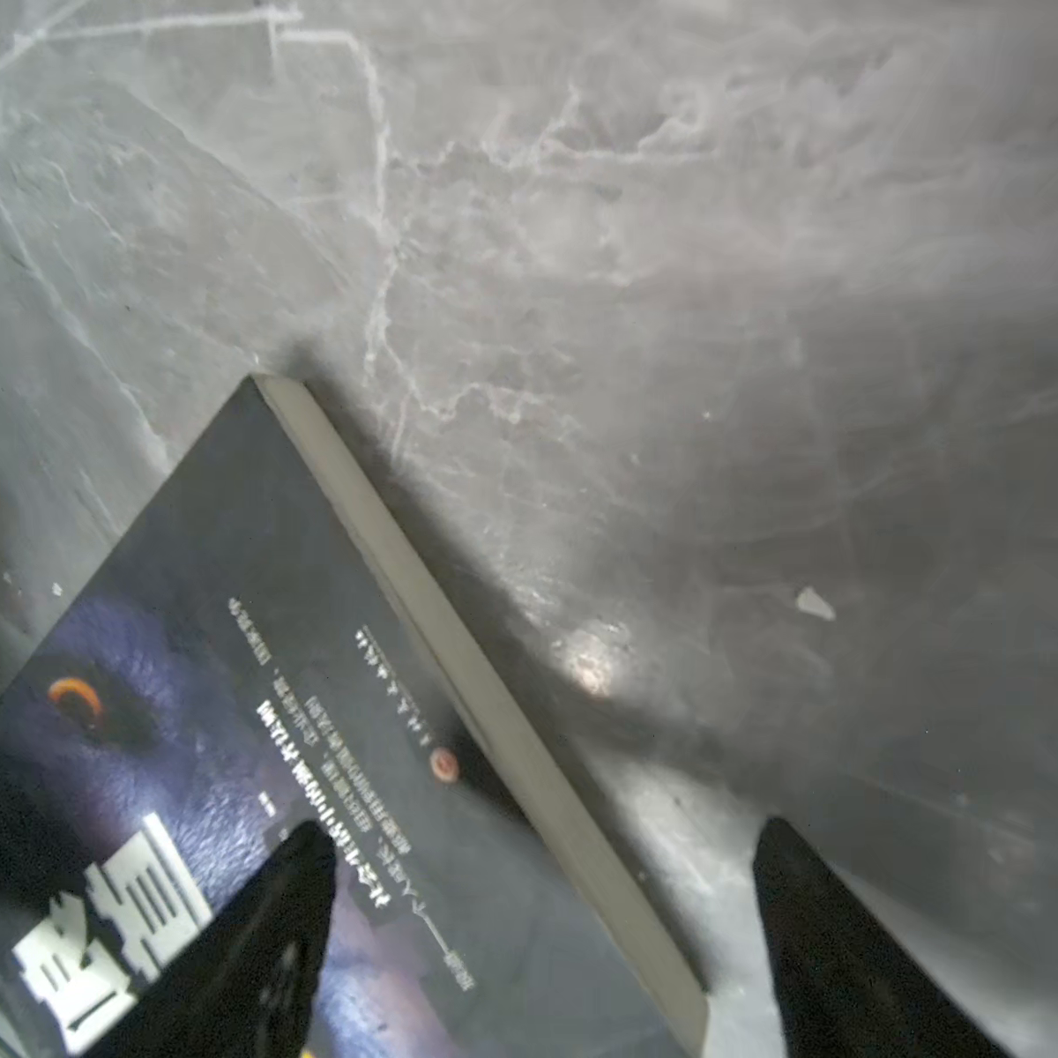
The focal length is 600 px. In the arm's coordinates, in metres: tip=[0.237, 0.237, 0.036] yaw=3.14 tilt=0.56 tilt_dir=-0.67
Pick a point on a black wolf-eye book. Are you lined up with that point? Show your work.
Black wolf-eye book: pixel (260, 681)
Spot straight below the gripper: (587, 767)
Gap right in the picture ~ -0.069 m
Gap up in the picture ~ 0.011 m
Picture right, in the arm's axes = (cos(yaw), sin(yaw)) = (cos(3.14), sin(3.14)) = (-1.000, 0.002)
Picture up, in the arm's axes = (-sin(yaw), cos(yaw)) = (-0.002, -1.000)
Move = gap right * picture right + gap up * picture up = -0.069 * (-1.000, 0.002) + 0.011 * (-0.002, -1.000) = (0.069, -0.011) m
Target = tip + move = (0.237, 0.237) + (0.069, -0.011) = (0.306, 0.226) m
Length of the move = sqrt(0.069**2 + (-0.011)**2) = 0.070 m
Lined up (within 0.02 m)? 0.070 >= 0.02, so no
